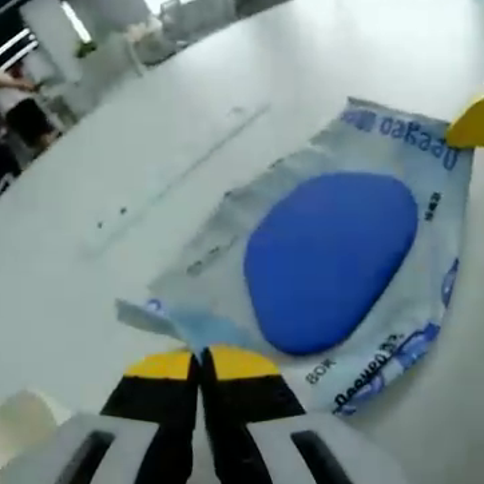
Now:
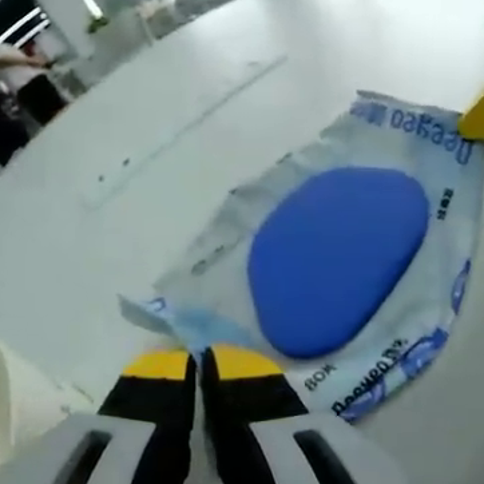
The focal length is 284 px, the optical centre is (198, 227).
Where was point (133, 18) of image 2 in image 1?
[120, 42]
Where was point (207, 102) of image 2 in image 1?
[202, 141]
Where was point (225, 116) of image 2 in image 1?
[219, 158]
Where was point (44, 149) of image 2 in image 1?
[39, 175]
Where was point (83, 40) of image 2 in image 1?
[71, 64]
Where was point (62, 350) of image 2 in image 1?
[76, 385]
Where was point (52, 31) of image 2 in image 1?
[40, 53]
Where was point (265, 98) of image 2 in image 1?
[257, 139]
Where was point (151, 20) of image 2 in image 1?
[138, 45]
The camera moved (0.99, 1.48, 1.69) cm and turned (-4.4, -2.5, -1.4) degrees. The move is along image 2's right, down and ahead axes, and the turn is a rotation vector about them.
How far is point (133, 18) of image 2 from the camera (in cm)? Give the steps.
Same point in image 1: (120, 42)
Lens distortion: too large to triangulate
Depth: about 154.8 cm
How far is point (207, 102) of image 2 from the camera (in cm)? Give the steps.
Same point in image 1: (202, 141)
Lens distortion: too large to triangulate
Depth: about 29.2 cm
